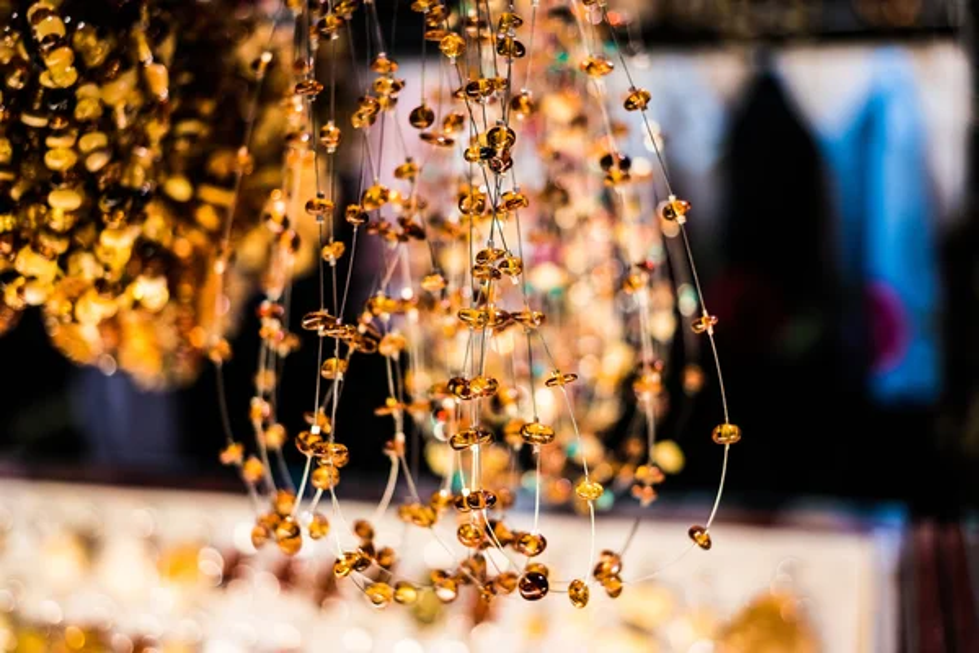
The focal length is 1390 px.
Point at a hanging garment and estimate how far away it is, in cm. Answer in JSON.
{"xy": [886, 235], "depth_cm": 284.7}
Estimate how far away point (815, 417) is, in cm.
294.2
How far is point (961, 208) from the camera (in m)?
2.77
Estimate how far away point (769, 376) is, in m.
2.96
